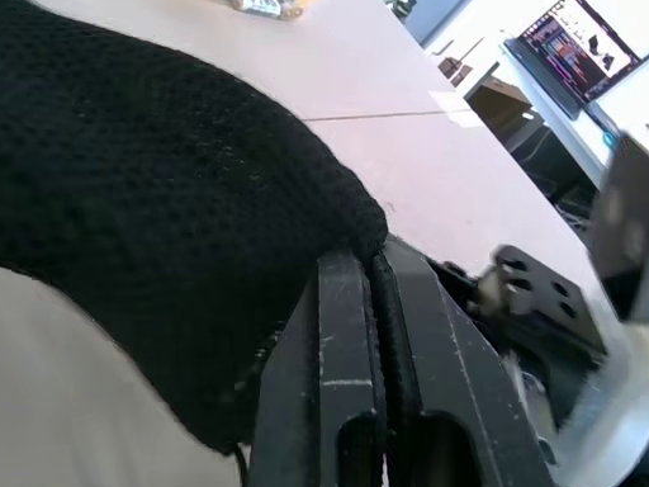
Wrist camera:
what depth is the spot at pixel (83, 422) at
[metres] 0.166 metres or so.
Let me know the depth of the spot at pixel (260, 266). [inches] Somewhere near 3.9 inches.
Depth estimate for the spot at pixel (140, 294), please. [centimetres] Roughly 9.5 centimetres.
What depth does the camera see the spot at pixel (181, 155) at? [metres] Around 0.104 metres.
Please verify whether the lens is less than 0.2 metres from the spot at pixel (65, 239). yep
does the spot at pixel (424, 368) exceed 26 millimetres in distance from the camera yep
